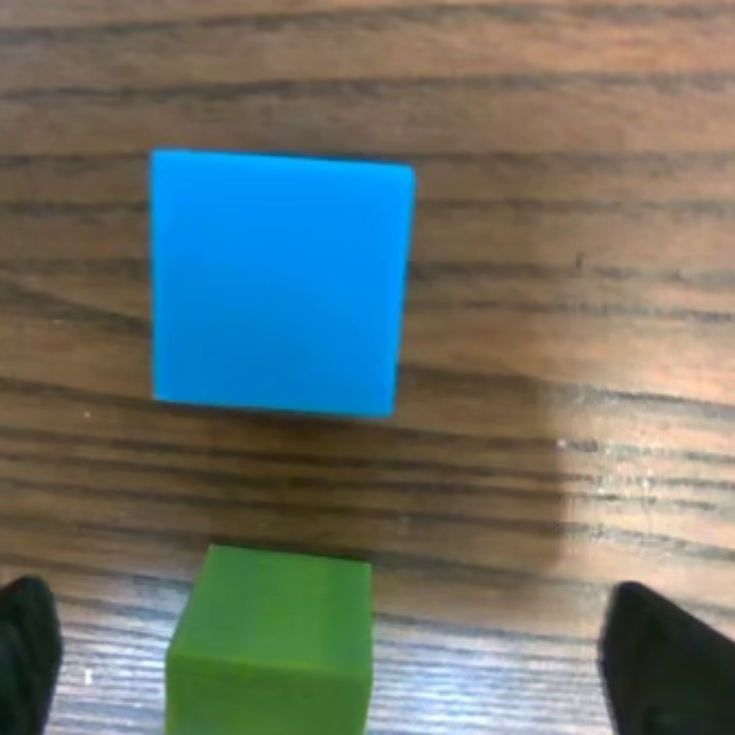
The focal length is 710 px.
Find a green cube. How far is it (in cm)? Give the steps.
Position in the image: (268, 673)
Edge pixels: (168, 663), (370, 667)
Span in the image = √((370 − 168)² + (667 − 663)²) = 202 px
Real span ≈ 2.5 cm
Distance = focal length × real span / span in the image = 710 × 2.5 / 202 = 8.8 cm
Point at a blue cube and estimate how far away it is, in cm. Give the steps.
Position in the image: (281, 229)
Edge pixels: (153, 274), (403, 292)
Span in the image = √((403 − 153)² + (292 − 274)²) = 251 px
Real span ≈ 2.7 cm
Distance = focal length × real span / span in the image = 710 × 2.7 / 251 = 7.6 cm
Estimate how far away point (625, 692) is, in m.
0.072
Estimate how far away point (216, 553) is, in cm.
11.0
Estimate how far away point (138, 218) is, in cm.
9.7
